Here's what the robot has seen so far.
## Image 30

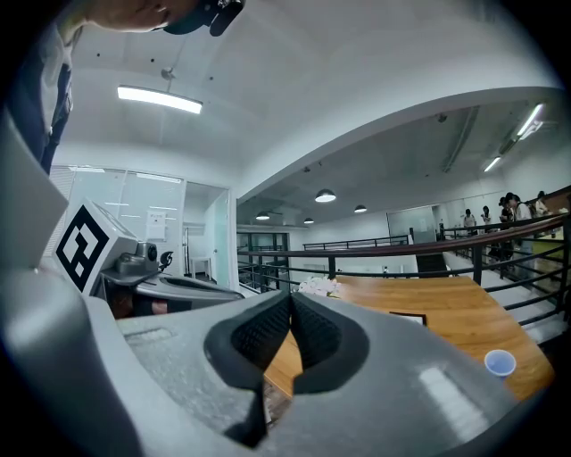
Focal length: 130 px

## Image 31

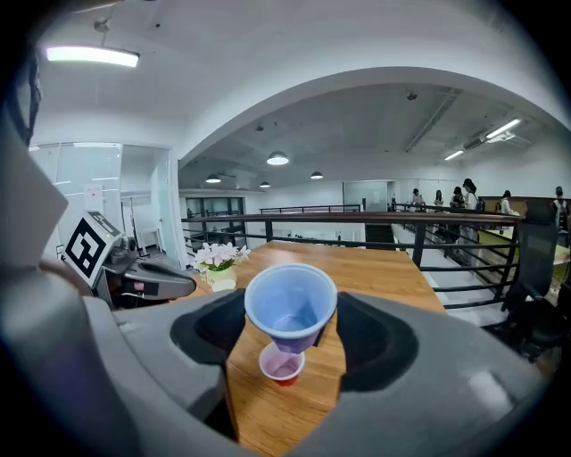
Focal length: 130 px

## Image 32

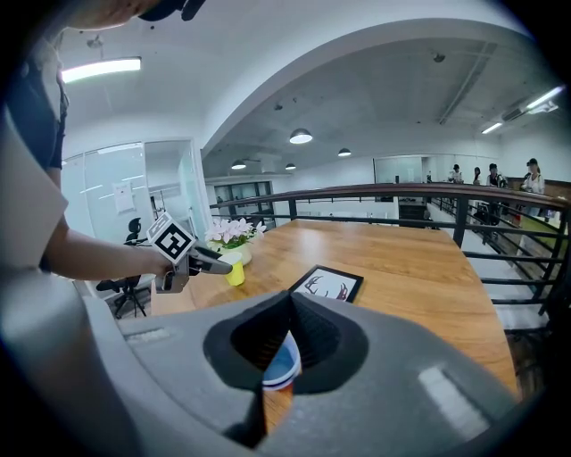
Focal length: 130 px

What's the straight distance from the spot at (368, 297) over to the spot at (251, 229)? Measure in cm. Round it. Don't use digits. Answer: Forty-three centimetres.
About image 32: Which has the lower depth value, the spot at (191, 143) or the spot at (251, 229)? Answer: The spot at (251, 229).
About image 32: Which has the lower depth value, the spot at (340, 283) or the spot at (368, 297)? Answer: The spot at (368, 297).
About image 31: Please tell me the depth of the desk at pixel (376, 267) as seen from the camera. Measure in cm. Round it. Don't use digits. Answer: Fifty-eight centimetres.
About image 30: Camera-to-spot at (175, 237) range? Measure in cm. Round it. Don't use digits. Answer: One hundred ninety-six centimetres.
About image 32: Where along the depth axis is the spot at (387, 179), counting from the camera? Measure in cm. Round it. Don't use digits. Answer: Four hundred sixty-two centimetres.
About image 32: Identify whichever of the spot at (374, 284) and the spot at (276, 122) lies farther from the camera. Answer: The spot at (276, 122).
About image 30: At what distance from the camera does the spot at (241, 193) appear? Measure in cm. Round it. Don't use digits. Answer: Two hundred seventy-seven centimetres.
